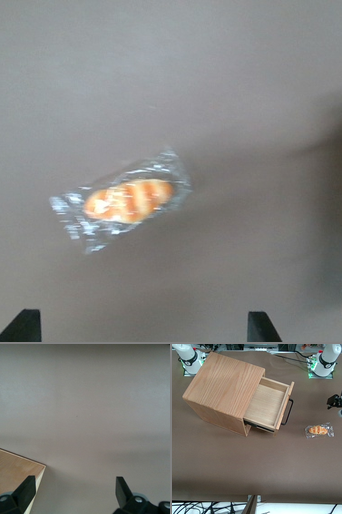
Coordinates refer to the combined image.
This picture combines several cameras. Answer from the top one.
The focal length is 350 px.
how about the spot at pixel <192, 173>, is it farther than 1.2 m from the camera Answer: Nope.
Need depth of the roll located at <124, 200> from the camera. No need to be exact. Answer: Approx. 0.51 m.
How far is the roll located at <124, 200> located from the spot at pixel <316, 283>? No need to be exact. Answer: Approx. 0.36 m.
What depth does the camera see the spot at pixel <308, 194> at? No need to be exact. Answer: Approx. 0.56 m.
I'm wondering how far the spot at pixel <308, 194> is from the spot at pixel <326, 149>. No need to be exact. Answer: Approx. 0.08 m.
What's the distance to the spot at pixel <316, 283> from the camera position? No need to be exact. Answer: Approx. 0.59 m.
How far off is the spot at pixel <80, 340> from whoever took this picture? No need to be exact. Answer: Approx. 0.58 m.
